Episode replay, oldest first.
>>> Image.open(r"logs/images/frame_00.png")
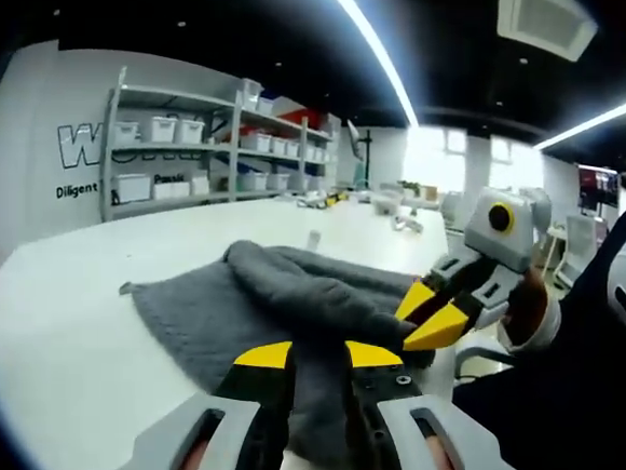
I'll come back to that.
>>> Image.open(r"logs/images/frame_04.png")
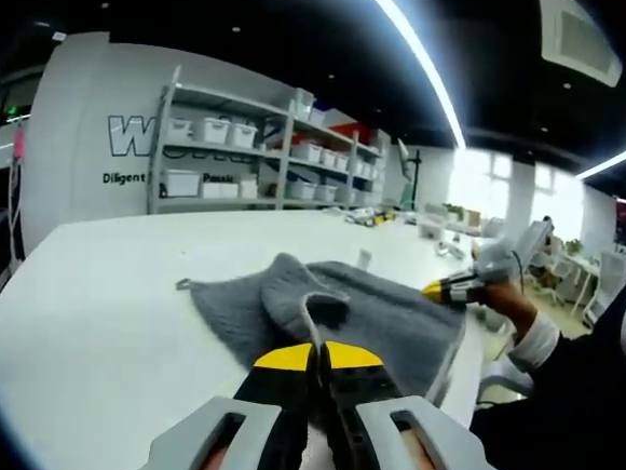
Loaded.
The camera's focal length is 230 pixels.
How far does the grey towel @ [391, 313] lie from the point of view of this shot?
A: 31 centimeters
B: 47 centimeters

A

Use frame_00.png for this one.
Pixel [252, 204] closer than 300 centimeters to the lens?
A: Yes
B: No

A

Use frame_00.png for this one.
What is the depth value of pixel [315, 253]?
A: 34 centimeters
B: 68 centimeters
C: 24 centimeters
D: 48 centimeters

D

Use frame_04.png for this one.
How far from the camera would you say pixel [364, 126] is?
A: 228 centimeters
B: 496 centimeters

B

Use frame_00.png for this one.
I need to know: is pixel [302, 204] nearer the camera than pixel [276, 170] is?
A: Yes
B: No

A

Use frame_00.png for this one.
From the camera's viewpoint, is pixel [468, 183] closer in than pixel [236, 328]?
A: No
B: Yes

A

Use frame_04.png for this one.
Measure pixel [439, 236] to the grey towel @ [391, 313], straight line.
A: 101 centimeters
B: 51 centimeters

A

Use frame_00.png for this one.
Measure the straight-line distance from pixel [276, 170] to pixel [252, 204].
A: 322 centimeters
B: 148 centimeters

A

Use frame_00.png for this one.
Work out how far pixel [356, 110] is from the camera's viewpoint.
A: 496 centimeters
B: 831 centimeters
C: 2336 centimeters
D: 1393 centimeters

A

